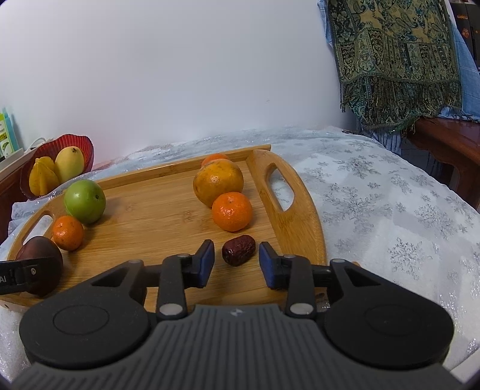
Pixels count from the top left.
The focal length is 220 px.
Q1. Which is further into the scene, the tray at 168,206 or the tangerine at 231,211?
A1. The tray.

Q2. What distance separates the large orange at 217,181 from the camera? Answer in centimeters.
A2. Around 21.4 cm.

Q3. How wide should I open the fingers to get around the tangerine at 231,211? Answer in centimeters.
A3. Around 3.6 cm.

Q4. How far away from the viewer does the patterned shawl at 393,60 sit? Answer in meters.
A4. Around 0.439 m.

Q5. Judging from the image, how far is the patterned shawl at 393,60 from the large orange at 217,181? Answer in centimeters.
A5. Around 62.9 cm.

